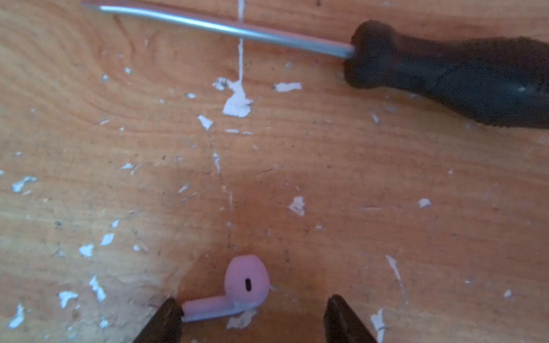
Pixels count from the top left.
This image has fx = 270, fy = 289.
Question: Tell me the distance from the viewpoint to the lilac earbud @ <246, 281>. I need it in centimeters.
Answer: The depth is 9.8 cm.

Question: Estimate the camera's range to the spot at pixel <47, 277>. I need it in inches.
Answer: I'd say 3.7 in.

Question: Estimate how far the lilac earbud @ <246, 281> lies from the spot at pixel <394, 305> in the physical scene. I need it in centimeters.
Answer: That's roughly 5.8 cm.

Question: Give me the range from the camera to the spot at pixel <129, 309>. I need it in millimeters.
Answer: Depth: 97 mm.

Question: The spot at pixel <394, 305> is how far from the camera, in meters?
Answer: I'd say 0.109 m.

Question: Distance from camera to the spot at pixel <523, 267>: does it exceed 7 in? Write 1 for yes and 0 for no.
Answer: 0

